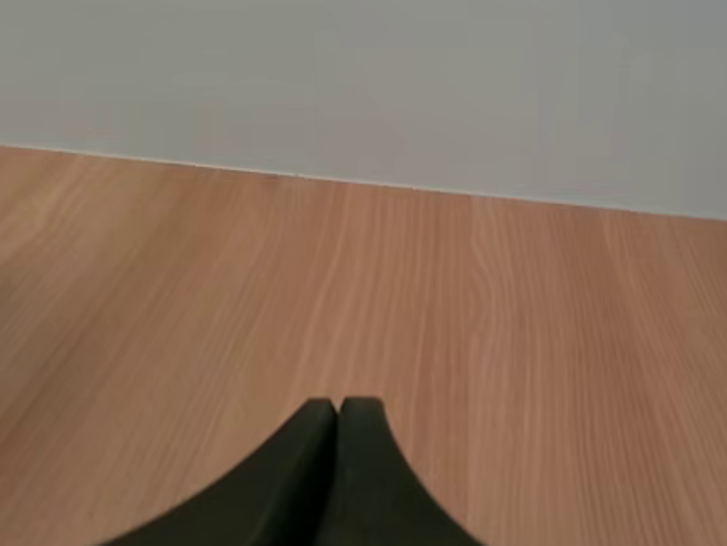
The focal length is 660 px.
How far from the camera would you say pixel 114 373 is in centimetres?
30.0

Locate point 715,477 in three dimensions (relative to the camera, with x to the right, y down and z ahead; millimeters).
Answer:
(145, 84, 262)

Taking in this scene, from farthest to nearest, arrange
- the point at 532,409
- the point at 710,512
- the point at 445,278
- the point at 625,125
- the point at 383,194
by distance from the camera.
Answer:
the point at 383,194 → the point at 625,125 → the point at 445,278 → the point at 532,409 → the point at 710,512

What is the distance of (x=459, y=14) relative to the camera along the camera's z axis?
36.1 centimetres

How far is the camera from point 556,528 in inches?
9.60

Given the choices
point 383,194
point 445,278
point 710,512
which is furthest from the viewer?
point 383,194

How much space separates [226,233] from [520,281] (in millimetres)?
170

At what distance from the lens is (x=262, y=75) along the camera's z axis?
40.0 centimetres

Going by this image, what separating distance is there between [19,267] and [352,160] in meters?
0.199

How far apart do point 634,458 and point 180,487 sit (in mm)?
182

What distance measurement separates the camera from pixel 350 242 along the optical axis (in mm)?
385

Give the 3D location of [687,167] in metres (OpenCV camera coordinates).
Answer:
(0.204, -0.067, 0.397)

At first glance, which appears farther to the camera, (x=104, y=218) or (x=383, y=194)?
(x=383, y=194)

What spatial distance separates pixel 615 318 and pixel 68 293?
11.02 inches

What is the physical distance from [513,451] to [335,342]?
98 mm

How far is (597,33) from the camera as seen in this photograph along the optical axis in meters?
0.356

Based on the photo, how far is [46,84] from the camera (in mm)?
424

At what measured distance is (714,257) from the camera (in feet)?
1.256

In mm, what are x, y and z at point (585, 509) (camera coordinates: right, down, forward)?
(85, 91, 250)

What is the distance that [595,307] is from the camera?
34.5 centimetres

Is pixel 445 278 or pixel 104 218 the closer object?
pixel 445 278

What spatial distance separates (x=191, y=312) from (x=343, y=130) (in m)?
0.154

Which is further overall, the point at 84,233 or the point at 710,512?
the point at 84,233
